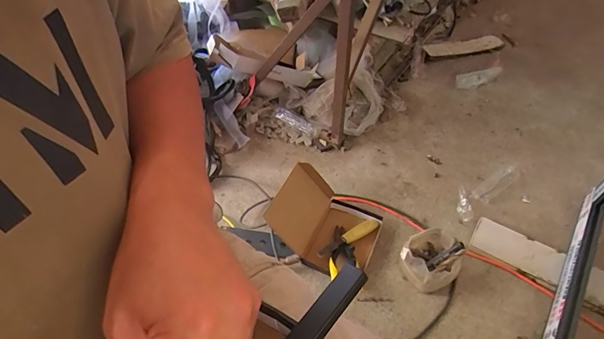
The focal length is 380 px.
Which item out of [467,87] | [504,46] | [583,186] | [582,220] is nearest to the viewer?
[582,220]

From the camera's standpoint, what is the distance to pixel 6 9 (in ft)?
0.613

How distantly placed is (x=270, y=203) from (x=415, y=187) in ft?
1.373

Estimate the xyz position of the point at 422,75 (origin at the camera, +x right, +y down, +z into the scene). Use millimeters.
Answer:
(454, -356, 1413)

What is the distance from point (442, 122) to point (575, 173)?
403mm

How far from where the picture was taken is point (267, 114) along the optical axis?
1244mm

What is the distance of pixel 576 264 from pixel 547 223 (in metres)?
0.166

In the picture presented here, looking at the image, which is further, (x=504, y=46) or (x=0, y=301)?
(x=504, y=46)

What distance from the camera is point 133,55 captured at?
0.322m

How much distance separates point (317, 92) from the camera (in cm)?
116.9

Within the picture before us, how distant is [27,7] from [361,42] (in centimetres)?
93.9

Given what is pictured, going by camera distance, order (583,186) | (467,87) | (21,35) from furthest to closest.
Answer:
(467,87)
(583,186)
(21,35)

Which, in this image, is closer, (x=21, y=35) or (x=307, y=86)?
(x=21, y=35)

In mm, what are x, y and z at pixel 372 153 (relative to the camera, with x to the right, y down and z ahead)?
(219, -50, 1174)

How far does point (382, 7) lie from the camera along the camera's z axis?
3.746 feet

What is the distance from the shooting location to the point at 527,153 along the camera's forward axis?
1161mm

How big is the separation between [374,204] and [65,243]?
0.860m

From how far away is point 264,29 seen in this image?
1.650 metres

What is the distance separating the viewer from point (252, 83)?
47.07 inches

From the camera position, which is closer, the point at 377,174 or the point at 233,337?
the point at 233,337

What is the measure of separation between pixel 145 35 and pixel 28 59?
13.5 centimetres

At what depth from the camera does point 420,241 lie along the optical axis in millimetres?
925

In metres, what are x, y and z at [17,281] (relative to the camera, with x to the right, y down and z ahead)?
(-0.168, 0.066, 0.221)
